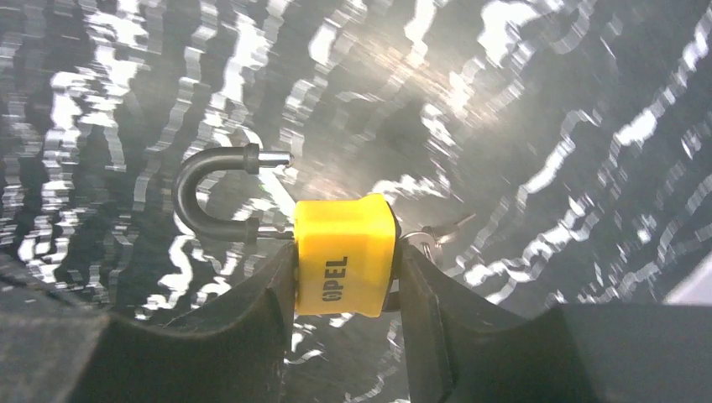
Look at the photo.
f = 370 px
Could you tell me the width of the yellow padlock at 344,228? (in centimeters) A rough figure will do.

3 cm.

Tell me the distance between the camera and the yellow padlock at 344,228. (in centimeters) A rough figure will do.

13 cm.

